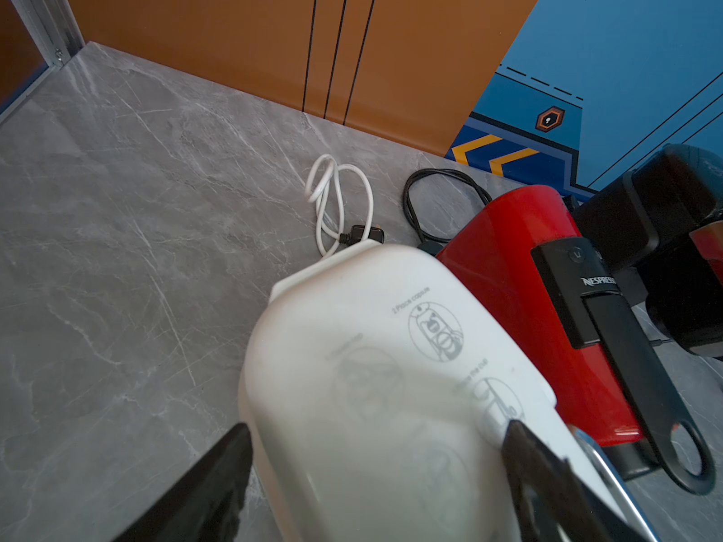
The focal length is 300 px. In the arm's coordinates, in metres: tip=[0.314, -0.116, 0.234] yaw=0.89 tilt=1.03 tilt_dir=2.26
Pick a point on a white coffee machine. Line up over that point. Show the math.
White coffee machine: pixel (377, 356)
Going straight down, the gripper lands at: (379, 437)
Gap right in the picture: about -0.002 m
Gap up in the picture: about 0.023 m
Picture right, in the arm's axes = (cos(yaw), sin(yaw)) = (cos(0.89), sin(0.89)) = (0.629, 0.777)
Picture up, in the arm's axes = (-sin(yaw), cos(yaw)) = (-0.777, 0.629)
Move = gap right * picture right + gap up * picture up = -0.002 * (0.629, 0.777) + 0.023 * (-0.777, 0.629) = (-0.019, 0.013) m
Target = tip + move = (0.314, -0.116) + (-0.019, 0.013) = (0.295, -0.103) m
Distance to move = sqrt((-0.019)^2 + 0.013^2) = 0.023 m
Lined up before moving (within 0.02 m)? 0.023 >= 0.02, so no
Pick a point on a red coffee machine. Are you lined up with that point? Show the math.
Red coffee machine: pixel (532, 300)
Going straight down, the gripper lands at: (379, 437)
Gap right in the picture: about 0.139 m
Gap up in the picture: about 0.088 m
Picture right, in the arm's axes = (cos(yaw), sin(yaw)) = (cos(0.89), sin(0.89)) = (0.629, 0.777)
Picture up, in the arm's axes = (-sin(yaw), cos(yaw)) = (-0.777, 0.629)
Move = gap right * picture right + gap up * picture up = 0.139 * (0.629, 0.777) + 0.088 * (-0.777, 0.629) = (0.019, 0.163) m
Target = tip + move = (0.314, -0.116) + (0.019, 0.163) = (0.333, 0.047) m
Distance to move = sqrt(0.019^2 + 0.163^2) = 0.164 m
Lined up (within 0.02 m)? 0.164 >= 0.02, so no
